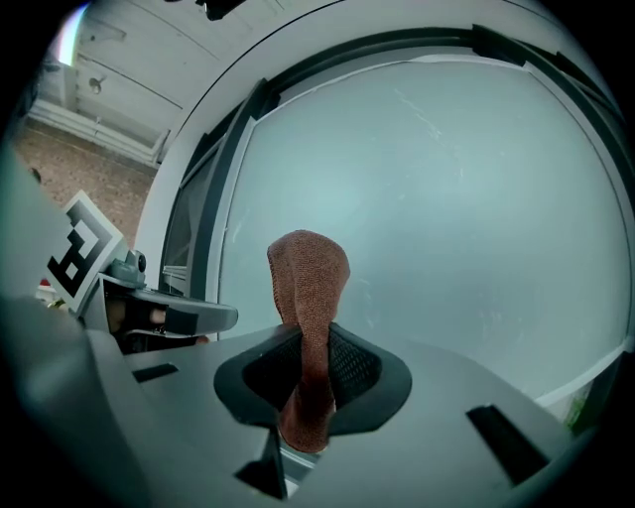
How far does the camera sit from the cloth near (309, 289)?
9.8 centimeters.
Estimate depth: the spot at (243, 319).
43.8 centimeters.
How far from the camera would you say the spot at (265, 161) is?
54.8 centimeters.
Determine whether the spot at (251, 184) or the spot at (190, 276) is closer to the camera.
The spot at (190, 276).
